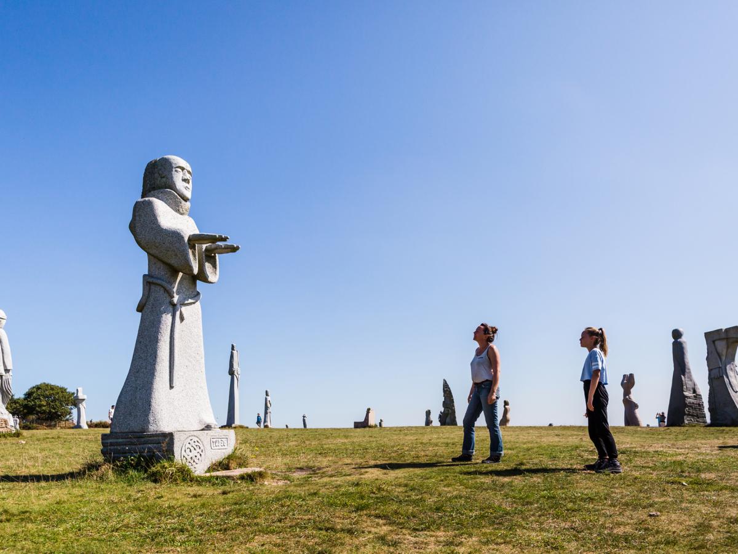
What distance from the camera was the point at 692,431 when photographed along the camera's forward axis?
608 inches

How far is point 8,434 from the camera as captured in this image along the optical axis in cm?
1825

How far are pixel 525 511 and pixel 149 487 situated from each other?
430cm

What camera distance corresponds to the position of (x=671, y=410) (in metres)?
21.6

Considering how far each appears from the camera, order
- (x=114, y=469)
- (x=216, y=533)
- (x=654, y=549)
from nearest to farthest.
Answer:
1. (x=654, y=549)
2. (x=216, y=533)
3. (x=114, y=469)

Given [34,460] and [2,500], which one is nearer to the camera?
[2,500]

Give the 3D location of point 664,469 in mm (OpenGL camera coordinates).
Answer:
(3664, -2383, -7539)

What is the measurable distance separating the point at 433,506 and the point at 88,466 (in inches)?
201

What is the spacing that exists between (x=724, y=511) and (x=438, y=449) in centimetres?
612

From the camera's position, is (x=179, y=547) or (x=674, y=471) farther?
(x=674, y=471)

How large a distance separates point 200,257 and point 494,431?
16.9 feet

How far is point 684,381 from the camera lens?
21.4 meters

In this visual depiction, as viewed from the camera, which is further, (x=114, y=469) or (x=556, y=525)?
(x=114, y=469)

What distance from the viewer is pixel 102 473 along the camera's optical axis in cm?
779

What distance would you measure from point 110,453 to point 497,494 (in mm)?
5271

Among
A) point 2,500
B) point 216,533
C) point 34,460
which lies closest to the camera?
point 216,533

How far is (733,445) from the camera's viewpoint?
35.3 feet

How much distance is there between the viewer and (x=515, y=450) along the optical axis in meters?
10.1

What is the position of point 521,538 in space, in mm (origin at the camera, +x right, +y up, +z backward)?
(1172, -2003, -4664)

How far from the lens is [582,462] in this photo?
8.35 meters

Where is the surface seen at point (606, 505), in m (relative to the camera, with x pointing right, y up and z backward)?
(2.16, -2.08, -5.55)

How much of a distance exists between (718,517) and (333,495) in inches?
138

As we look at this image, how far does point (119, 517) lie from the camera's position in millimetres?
5602
